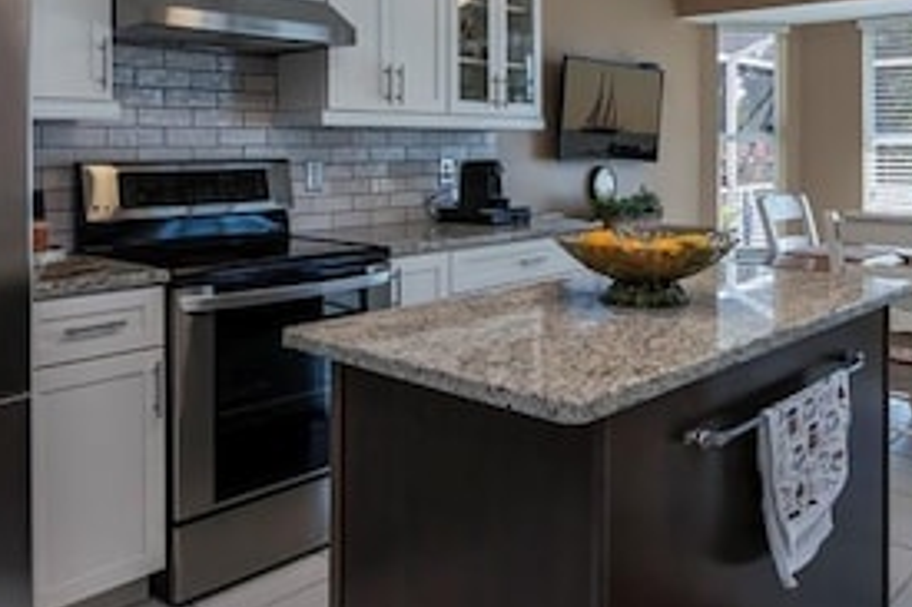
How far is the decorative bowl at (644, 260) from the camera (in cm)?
194.6
